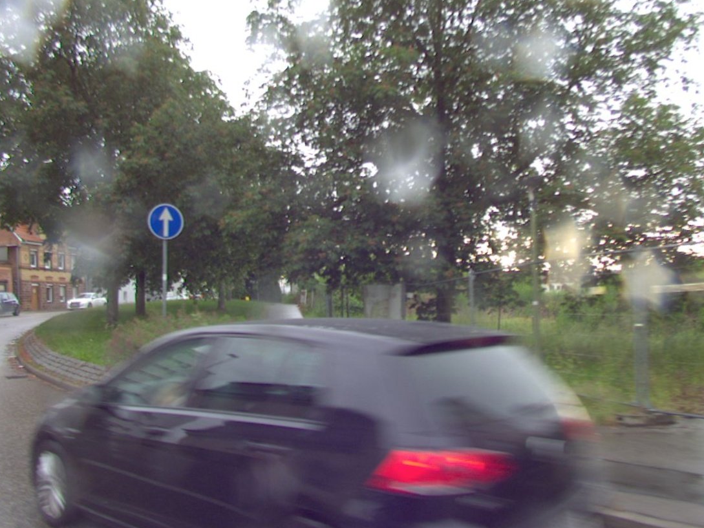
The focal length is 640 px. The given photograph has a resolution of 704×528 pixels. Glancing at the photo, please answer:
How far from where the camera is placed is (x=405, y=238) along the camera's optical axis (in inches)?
561

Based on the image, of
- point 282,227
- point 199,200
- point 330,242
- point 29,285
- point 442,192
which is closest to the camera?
point 330,242

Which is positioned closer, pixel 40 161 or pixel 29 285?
pixel 40 161

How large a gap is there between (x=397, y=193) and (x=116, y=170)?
361 inches

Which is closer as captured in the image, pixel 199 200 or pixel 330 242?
pixel 330 242

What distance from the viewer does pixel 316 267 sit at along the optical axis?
43.5ft

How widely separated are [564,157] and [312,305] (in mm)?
26343

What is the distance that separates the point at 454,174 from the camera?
48.9 feet

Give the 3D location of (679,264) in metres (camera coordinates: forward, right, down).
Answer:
(14.81, 7.41, 0.01)

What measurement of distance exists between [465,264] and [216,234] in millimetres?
7578

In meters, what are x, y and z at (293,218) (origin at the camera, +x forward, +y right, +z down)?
(17.32, -1.59, -1.17)

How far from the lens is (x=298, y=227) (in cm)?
1539

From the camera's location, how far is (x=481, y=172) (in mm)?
13650

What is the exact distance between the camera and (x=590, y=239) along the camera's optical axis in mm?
12447

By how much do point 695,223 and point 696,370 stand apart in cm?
299

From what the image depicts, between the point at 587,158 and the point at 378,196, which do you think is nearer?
the point at 378,196

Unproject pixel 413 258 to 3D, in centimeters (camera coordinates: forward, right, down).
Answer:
(1524, 144, -11)

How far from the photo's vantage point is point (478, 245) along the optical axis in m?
14.7

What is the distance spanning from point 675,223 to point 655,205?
1589mm

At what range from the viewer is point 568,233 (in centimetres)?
1191

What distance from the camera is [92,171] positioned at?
60.8 feet

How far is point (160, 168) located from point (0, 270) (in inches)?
1603

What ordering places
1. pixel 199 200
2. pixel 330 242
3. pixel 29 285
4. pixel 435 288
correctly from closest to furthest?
1. pixel 330 242
2. pixel 435 288
3. pixel 199 200
4. pixel 29 285
